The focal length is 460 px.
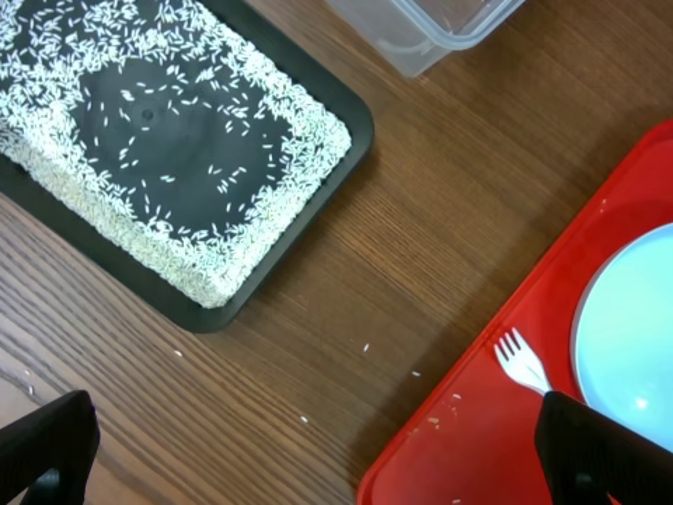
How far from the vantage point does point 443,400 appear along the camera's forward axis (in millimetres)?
354

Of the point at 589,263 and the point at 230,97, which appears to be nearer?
the point at 230,97

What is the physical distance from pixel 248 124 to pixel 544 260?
9.41 inches

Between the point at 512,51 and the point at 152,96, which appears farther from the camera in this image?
the point at 512,51

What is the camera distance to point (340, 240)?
0.337 m

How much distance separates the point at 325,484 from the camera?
0.352 m

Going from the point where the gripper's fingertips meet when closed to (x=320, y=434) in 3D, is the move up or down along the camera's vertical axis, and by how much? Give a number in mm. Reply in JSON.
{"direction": "down", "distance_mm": 105}

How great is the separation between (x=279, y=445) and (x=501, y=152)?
0.912ft

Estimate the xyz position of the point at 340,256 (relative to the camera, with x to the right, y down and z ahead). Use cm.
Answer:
(0.2, 0.3, 33.8)

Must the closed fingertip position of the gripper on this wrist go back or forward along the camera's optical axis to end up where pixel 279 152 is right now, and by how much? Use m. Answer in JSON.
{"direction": "forward", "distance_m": 0.228}

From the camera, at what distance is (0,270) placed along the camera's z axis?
311 millimetres

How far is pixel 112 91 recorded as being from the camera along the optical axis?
0.307m

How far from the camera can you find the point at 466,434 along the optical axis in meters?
0.358

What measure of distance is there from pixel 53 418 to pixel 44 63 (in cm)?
31.1

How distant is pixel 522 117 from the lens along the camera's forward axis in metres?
0.345

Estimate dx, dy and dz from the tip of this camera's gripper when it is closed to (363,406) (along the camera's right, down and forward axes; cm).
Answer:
(2.5, 8.4, 25.5)

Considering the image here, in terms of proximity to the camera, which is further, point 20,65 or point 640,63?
point 640,63

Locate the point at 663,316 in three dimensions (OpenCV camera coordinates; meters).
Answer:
(0.256, 0.050, 0.362)

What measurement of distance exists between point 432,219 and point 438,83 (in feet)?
0.326

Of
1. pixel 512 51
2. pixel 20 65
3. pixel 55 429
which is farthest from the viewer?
pixel 512 51

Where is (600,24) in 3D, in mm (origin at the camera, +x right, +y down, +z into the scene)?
(198, -171, 346)

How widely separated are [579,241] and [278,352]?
0.806 feet

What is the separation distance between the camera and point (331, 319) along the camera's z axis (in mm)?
341

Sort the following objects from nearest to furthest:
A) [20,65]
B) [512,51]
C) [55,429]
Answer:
[55,429] → [20,65] → [512,51]

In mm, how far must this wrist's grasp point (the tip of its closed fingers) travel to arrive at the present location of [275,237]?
240

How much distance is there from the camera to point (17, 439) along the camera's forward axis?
0.229ft

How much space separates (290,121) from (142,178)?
0.367 ft
